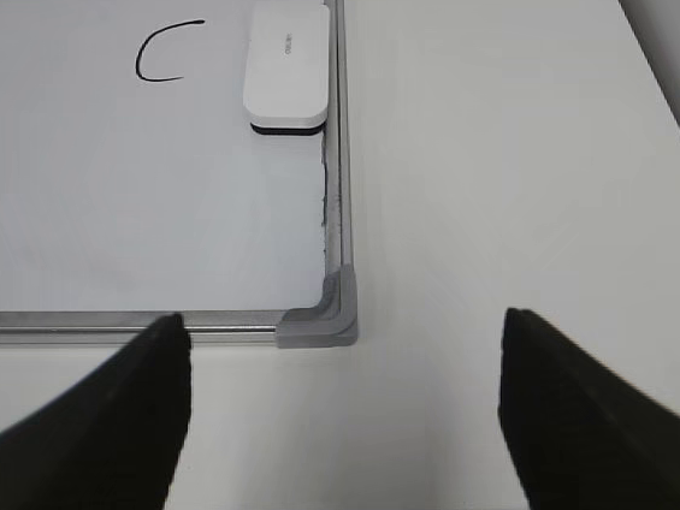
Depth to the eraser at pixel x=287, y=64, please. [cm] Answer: 43.9 cm
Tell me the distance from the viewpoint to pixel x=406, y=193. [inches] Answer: 16.2 in
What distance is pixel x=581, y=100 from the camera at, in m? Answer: 0.465 m
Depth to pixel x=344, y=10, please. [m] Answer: 0.522 m
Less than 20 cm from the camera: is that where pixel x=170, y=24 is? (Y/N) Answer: N
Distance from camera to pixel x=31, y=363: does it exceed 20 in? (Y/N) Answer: N
